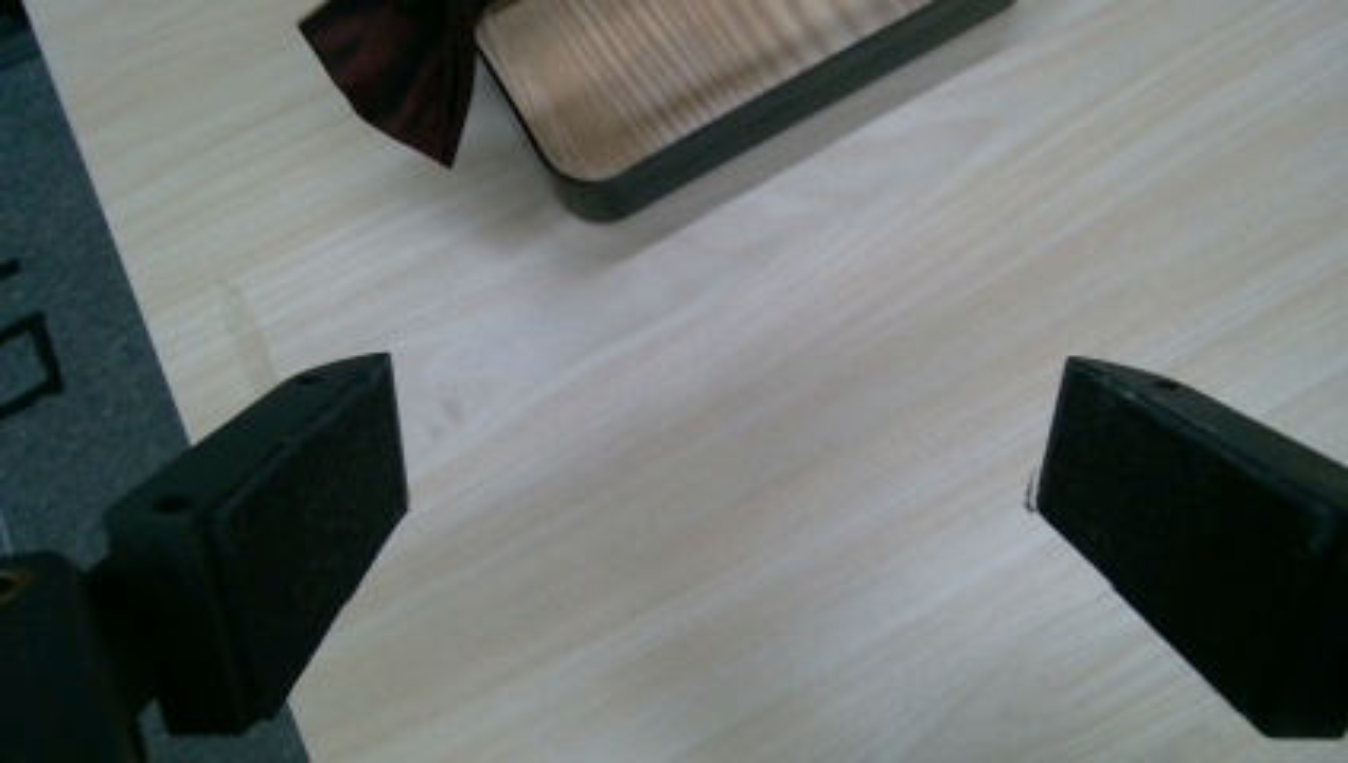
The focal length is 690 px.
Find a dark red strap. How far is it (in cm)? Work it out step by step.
Pixel: (395, 46)
Edges: (320, 56), (470, 83)
Apparent span = sqrt((470 - 320)**2 + (83 - 56)**2) = 152 px
Real span ~ 4.2 cm
Distance from the camera = focal length * real span / apparent span = 690 * 4.2 / 152 = 19.1 cm
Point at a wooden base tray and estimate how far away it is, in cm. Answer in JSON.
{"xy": [653, 87], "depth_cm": 24.5}
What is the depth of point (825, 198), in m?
0.24
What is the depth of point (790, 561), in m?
0.22
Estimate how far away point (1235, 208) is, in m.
0.24
